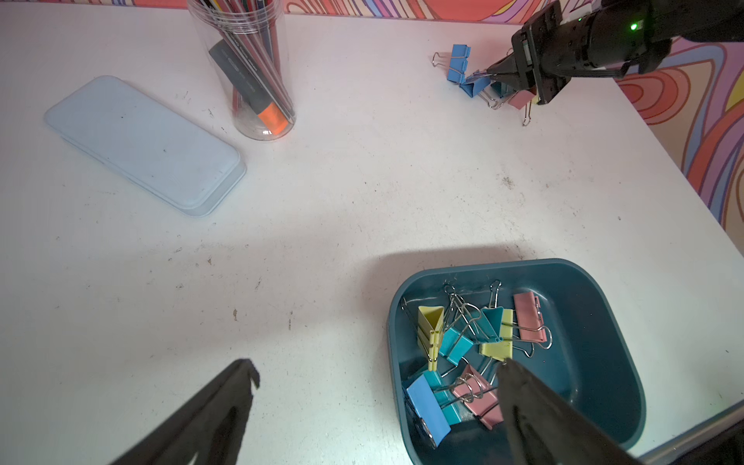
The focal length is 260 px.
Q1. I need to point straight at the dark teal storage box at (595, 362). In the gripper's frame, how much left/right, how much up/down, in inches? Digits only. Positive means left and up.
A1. [-9.7, -6.5]

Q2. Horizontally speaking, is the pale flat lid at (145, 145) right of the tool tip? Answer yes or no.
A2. No

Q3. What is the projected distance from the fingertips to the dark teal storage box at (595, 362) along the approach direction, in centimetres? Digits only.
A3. 13.1

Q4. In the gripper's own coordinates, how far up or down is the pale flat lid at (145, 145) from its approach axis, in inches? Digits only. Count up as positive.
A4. 1.4

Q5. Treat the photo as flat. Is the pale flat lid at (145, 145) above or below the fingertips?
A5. Above

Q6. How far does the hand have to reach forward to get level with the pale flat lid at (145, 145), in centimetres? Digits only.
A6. 23.7

